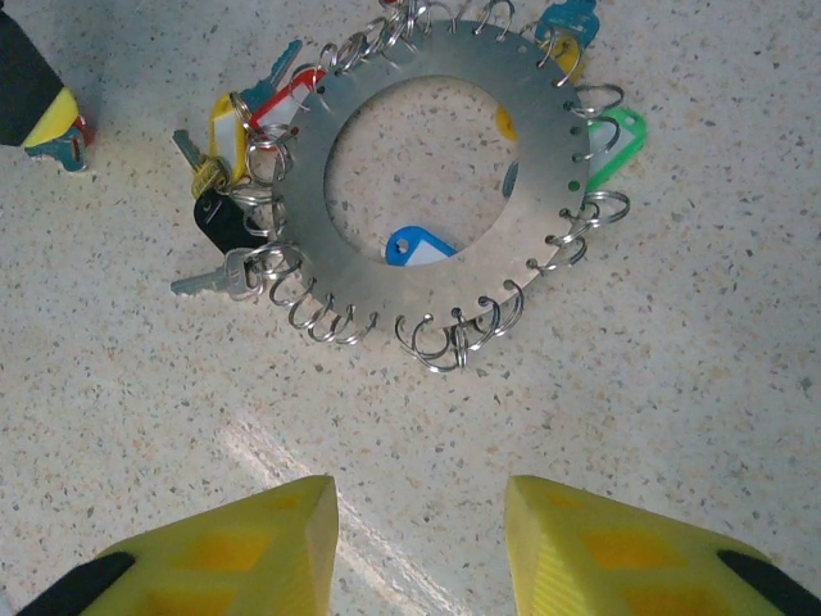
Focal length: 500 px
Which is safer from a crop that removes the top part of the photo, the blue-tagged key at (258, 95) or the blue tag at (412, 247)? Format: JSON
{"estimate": "the blue tag"}
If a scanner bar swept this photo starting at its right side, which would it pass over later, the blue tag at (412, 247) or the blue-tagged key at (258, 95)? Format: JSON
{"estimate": "the blue-tagged key"}
